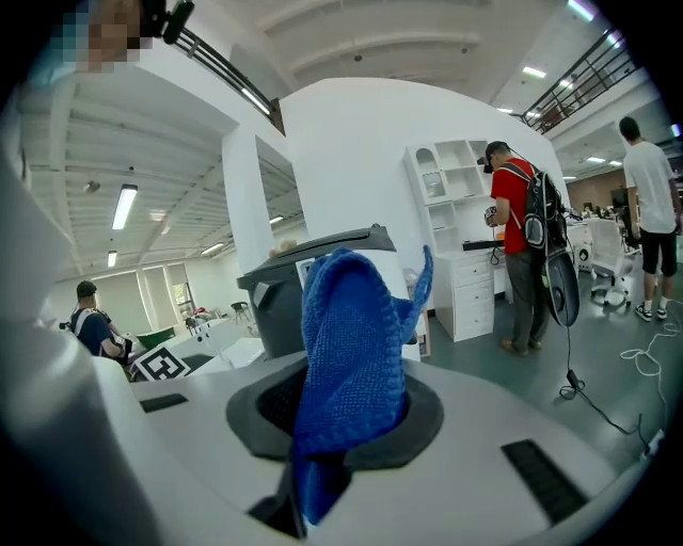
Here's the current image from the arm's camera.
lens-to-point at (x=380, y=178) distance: 1.7 m.
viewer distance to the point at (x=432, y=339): 1.4 m.
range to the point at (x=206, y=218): 2.9 m.
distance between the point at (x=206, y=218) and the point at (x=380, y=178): 3.7 m.
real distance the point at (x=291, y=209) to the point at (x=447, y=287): 4.0 m.
